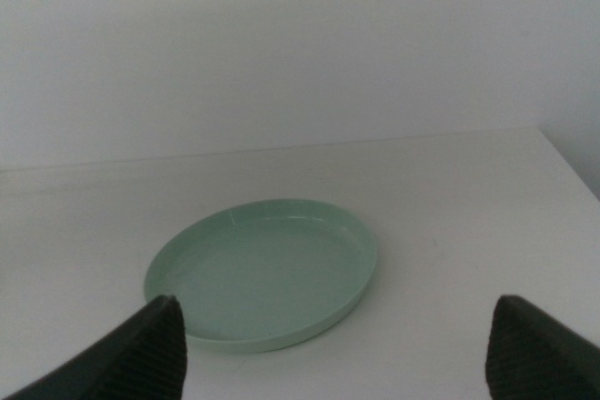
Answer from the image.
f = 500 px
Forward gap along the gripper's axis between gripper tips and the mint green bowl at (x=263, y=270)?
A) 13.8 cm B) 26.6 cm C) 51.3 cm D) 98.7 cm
B
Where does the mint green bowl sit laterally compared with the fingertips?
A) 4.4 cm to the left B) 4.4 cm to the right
A
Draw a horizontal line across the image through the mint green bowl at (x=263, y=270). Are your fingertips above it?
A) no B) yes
A
